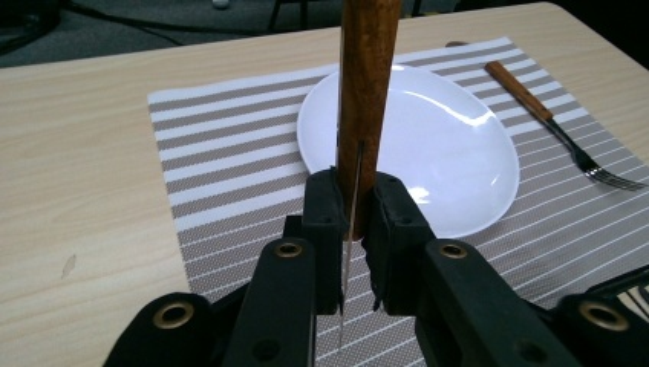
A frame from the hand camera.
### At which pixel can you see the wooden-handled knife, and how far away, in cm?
[366, 100], 7.9 centimetres

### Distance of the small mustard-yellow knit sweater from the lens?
I can't find the small mustard-yellow knit sweater in this picture.

